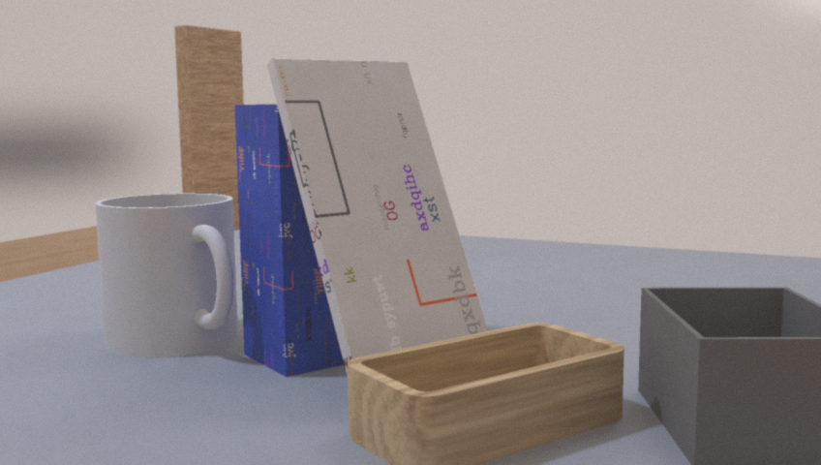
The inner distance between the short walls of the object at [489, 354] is 115 millimeters.
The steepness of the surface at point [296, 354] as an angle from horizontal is 90 deg.
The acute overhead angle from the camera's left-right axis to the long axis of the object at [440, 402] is 34 deg.
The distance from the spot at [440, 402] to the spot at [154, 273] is 241 millimeters.
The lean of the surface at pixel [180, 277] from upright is 0 deg.
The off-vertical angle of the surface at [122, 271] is 0 deg.
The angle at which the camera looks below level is 9 deg.
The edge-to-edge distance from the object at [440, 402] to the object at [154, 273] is 131 millimeters.
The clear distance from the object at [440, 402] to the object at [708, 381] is 17 millimeters.
